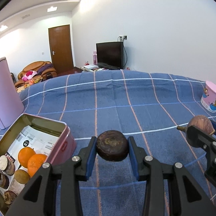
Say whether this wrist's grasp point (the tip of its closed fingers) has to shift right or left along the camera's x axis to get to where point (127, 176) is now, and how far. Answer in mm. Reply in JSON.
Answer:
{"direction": "right", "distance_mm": 22}

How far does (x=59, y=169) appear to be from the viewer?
0.211 feet

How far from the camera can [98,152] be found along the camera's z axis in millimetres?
98

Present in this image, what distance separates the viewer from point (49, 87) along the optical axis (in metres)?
0.295

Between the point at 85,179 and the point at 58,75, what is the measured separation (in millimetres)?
4045

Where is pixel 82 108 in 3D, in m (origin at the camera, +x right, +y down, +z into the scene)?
(-0.067, 0.002, 0.258)

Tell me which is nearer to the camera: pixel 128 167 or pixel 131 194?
pixel 131 194

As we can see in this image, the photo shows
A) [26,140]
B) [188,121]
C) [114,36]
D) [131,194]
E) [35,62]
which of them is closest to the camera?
[131,194]

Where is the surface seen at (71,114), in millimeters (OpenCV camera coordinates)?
(-92, 15, 243)

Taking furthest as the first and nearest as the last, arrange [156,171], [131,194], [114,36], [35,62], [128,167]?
[35,62]
[114,36]
[128,167]
[131,194]
[156,171]

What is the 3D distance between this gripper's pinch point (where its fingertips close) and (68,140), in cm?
6.8

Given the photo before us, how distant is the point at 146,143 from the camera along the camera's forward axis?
0.165 meters

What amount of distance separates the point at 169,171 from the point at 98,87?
10.46 inches

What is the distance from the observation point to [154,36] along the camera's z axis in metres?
0.920

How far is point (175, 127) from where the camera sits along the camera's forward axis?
18.8 cm

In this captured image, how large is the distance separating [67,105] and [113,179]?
22.5 centimetres

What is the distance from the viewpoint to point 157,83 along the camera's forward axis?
0.951ft

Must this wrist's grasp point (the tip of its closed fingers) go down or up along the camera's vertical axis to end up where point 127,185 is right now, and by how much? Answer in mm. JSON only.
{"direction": "down", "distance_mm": 63}

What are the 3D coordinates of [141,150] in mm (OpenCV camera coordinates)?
(31, 40, 86)

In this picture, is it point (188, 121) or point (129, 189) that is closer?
point (129, 189)

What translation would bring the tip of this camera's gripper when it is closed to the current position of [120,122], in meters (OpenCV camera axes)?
(0.021, -0.012, 0.084)

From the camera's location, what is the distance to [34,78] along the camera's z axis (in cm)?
222.6

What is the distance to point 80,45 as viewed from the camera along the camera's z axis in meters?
2.824

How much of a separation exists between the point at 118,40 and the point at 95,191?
5.884ft

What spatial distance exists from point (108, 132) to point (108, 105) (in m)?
0.153

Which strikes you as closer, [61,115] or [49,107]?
[61,115]

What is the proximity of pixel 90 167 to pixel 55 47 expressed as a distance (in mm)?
4342
